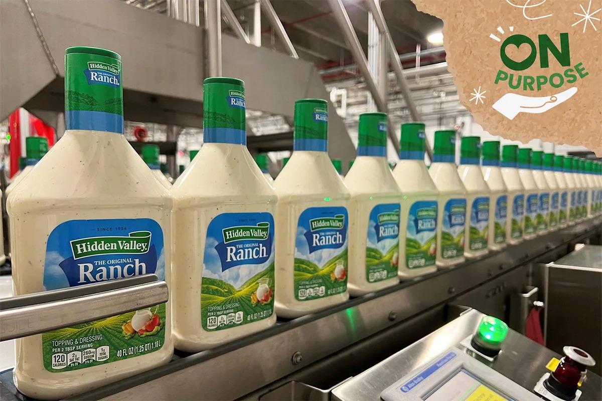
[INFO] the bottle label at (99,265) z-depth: 41.2 cm
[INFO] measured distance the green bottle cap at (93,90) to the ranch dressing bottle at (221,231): 16.3 cm
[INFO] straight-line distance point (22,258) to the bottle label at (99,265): 5.4 cm
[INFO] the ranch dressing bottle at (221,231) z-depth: 48.5 cm
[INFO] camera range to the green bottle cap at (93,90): 40.8 cm
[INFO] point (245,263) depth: 50.3 cm
